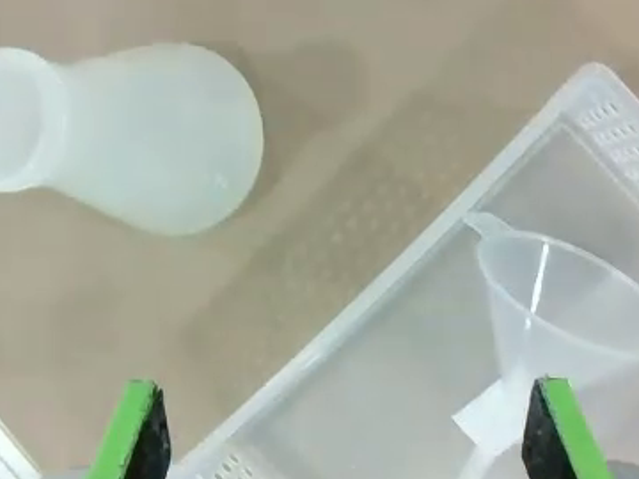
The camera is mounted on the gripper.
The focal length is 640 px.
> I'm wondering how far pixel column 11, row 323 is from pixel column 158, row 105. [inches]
8.8in
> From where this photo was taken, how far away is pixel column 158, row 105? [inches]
9.8in
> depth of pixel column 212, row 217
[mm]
336mm
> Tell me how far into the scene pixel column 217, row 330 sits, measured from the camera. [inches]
14.2in
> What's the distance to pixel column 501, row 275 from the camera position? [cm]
33.1cm
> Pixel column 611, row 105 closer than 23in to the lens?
yes
